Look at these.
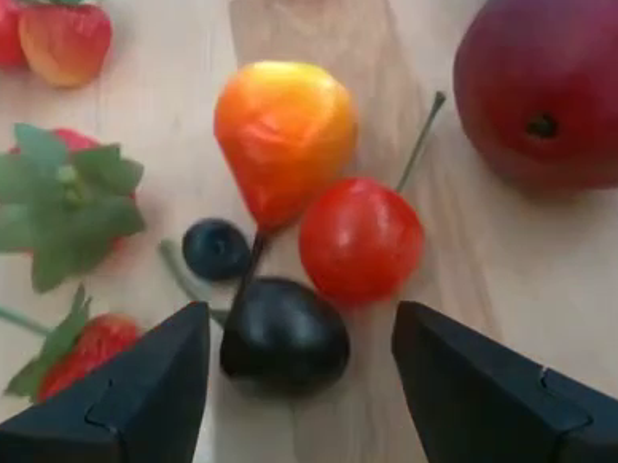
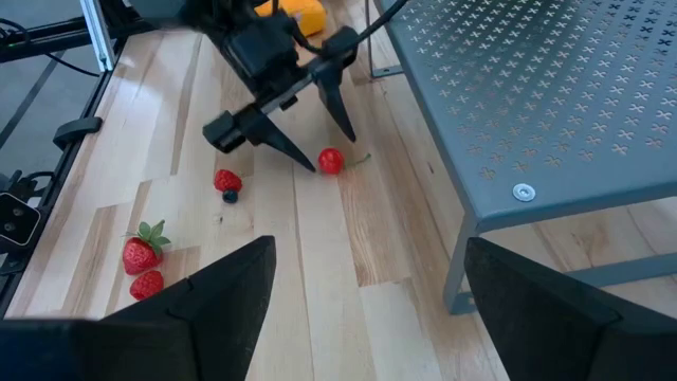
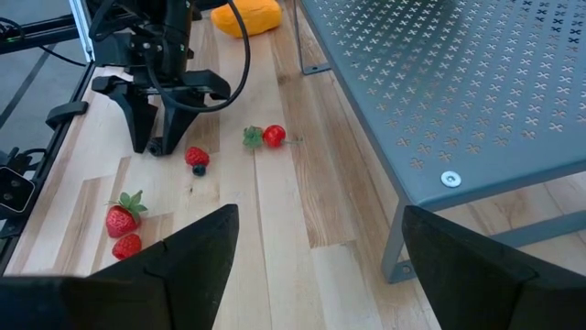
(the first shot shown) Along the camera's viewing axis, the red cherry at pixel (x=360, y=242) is 10.3 cm out.
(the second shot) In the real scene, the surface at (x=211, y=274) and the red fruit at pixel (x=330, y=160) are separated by 26.9 cm, point to point.
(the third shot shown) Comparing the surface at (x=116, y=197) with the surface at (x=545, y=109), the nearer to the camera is the surface at (x=545, y=109).
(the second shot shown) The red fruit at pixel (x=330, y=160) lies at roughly 34.2 cm from the camera.
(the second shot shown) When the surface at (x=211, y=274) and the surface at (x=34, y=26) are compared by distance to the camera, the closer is the surface at (x=211, y=274).
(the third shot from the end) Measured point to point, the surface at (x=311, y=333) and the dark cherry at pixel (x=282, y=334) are 0.6 cm apart.
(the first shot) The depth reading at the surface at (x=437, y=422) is 9.0 cm.
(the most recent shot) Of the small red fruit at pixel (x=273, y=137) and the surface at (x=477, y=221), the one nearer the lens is the surface at (x=477, y=221).
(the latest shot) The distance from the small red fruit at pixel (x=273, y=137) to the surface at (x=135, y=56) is 17.3 cm.
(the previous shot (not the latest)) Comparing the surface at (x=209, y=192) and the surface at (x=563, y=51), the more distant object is the surface at (x=209, y=192).
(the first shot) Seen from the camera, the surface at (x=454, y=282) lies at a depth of 11.6 cm.
